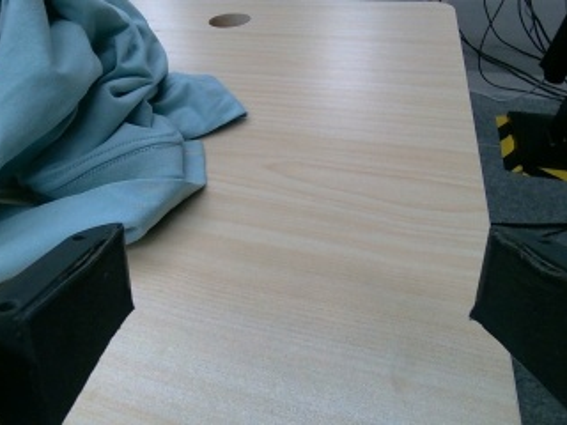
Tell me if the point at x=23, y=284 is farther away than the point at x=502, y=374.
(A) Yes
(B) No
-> (B)
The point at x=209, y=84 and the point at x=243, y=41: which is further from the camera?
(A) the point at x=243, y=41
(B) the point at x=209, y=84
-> (A)
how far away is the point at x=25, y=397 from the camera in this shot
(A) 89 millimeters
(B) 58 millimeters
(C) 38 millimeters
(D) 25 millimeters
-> (B)
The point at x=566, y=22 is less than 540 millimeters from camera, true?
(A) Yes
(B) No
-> (B)
